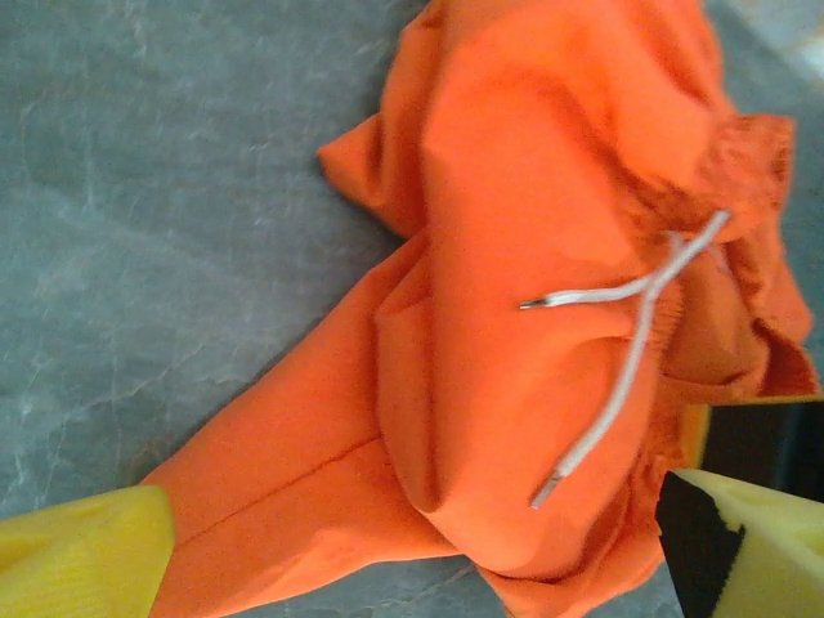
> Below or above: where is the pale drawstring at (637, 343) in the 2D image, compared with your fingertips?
above
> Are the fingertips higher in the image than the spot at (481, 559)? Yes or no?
yes
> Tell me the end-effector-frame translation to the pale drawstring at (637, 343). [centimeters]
9.7 to the right / 3.6 down / 12.3 forward
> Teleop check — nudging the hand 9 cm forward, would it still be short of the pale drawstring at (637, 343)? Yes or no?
yes
